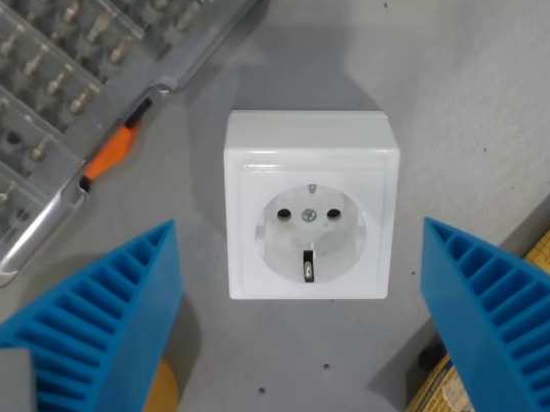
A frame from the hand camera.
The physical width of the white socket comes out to 61 millimeters.
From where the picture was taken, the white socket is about 213 millimeters away.
